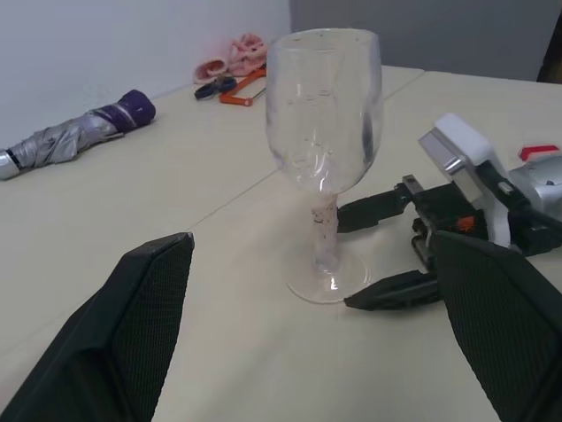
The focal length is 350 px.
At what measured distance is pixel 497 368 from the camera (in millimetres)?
72

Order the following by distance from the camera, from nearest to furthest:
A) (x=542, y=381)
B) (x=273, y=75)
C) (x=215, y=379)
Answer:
(x=542, y=381)
(x=273, y=75)
(x=215, y=379)

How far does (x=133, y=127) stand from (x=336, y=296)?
45.1 cm

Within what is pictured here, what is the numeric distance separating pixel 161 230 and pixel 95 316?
0.30 metres

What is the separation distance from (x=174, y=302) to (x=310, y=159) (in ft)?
0.39

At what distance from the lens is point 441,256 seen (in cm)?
9.8

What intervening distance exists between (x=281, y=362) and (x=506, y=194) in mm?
165

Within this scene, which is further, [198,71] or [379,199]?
[198,71]

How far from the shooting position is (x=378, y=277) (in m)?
0.27

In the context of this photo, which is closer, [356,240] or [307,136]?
[307,136]

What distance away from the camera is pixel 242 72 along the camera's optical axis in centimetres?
75.2

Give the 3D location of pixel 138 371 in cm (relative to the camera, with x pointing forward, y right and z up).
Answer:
(6.6, -2.7, -3.0)

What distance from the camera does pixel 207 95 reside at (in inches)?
26.10

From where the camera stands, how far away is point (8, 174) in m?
0.46

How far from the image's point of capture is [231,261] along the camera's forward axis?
30.3 centimetres

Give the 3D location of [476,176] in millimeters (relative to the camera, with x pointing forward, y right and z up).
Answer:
(195, 110, 19)

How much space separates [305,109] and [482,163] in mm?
104

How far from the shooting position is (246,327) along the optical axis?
0.25 meters

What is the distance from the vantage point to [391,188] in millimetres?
363

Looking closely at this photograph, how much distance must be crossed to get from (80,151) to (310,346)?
0.46 m

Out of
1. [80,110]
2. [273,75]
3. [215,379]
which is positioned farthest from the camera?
[80,110]

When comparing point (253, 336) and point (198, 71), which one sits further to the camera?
point (198, 71)

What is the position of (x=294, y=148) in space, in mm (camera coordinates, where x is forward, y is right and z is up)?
(183, 7, 33)
